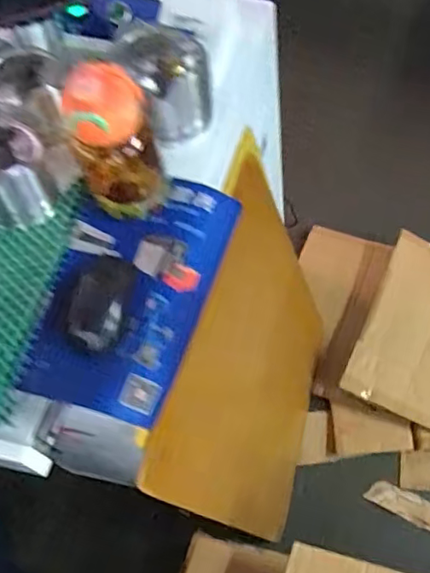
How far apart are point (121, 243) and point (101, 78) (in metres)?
0.181

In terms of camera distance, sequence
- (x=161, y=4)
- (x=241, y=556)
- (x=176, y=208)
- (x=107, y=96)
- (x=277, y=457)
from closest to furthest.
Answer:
(x=107, y=96)
(x=176, y=208)
(x=161, y=4)
(x=241, y=556)
(x=277, y=457)

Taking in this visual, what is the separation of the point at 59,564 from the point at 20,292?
0.703 meters

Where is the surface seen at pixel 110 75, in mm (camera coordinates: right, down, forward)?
(-95, -204, 605)

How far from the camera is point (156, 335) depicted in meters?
0.642

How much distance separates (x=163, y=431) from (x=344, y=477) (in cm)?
43.9

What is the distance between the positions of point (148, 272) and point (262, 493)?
82.9 cm

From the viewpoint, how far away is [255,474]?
4.320 ft

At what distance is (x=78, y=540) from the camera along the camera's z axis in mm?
1163

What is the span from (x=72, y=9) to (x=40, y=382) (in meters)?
0.494

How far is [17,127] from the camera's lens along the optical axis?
67.4cm

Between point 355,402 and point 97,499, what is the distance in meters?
0.590

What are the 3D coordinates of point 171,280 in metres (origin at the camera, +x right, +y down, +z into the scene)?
(-0.042, -0.003, 0.666)

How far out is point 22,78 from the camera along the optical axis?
73.8cm

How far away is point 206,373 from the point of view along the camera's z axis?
137.7cm

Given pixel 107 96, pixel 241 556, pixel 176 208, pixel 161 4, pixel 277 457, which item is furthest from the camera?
pixel 277 457

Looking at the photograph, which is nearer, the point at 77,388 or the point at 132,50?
the point at 77,388

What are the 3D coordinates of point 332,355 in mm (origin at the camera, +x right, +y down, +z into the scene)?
(289, 170, 1342)

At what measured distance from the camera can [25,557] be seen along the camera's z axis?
1.139m

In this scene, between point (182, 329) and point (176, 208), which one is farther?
point (176, 208)

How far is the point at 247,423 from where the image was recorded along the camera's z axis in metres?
1.342

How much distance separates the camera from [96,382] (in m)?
0.618

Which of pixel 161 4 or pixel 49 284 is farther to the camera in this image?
pixel 161 4
